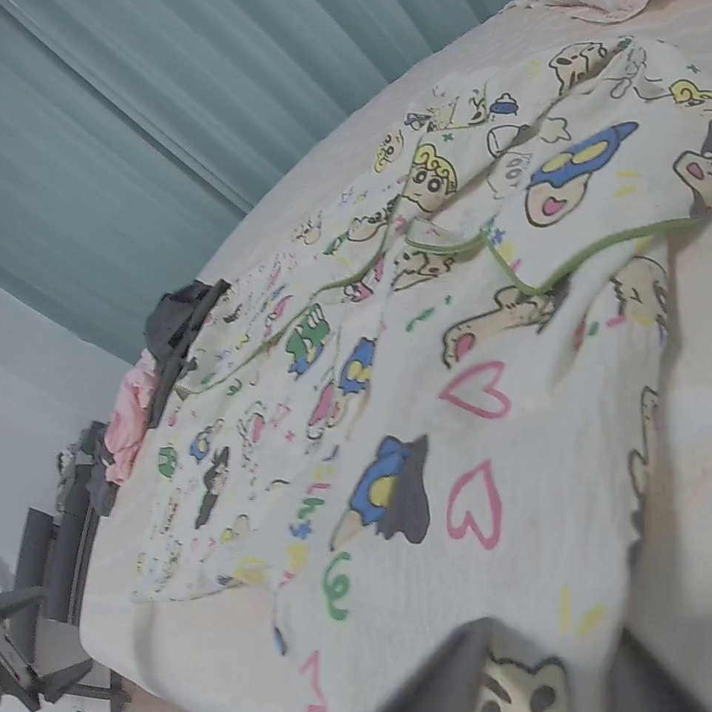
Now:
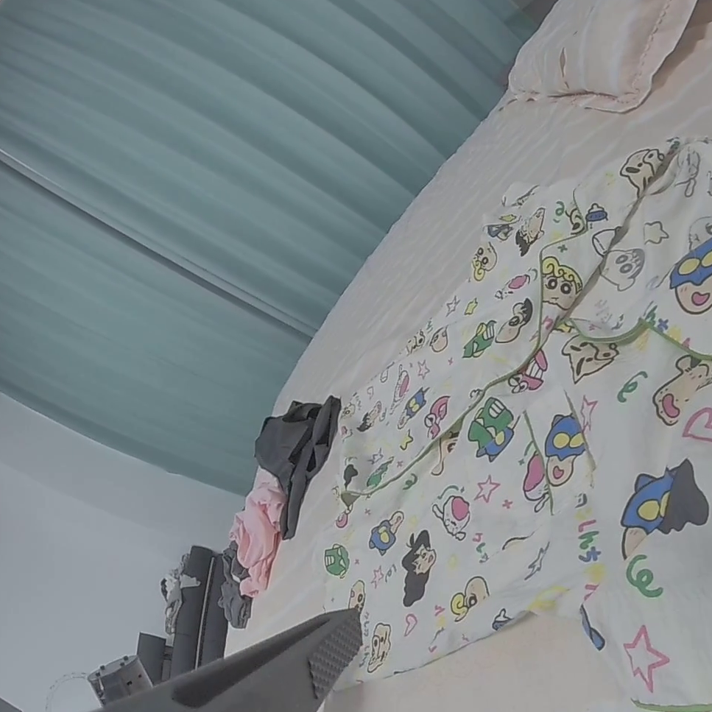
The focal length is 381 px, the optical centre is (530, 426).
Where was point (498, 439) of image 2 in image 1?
[310, 355]
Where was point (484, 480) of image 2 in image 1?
[282, 401]
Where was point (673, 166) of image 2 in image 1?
[612, 63]
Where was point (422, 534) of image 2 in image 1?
[224, 451]
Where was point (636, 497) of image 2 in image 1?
[374, 468]
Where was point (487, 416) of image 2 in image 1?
[306, 325]
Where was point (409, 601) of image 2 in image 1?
[198, 523]
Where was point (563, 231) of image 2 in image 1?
[462, 121]
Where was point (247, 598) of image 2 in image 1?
[113, 486]
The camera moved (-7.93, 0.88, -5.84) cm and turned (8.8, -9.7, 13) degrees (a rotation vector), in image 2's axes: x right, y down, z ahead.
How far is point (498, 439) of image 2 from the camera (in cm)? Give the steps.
Same point in image 1: (310, 355)
Lens distortion: too large to triangulate
Depth ≈ 29.6 cm
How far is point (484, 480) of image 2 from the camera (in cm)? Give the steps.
Same point in image 1: (282, 401)
Lens distortion: too large to triangulate
Depth ≈ 29.0 cm
